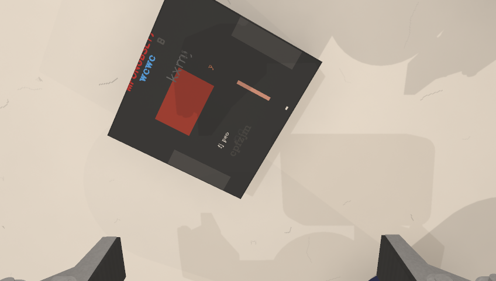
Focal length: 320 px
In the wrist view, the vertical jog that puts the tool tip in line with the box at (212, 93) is 49 mm up.
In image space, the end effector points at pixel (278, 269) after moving down.
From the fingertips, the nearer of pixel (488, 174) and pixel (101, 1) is pixel (101, 1).
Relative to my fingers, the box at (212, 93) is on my left.
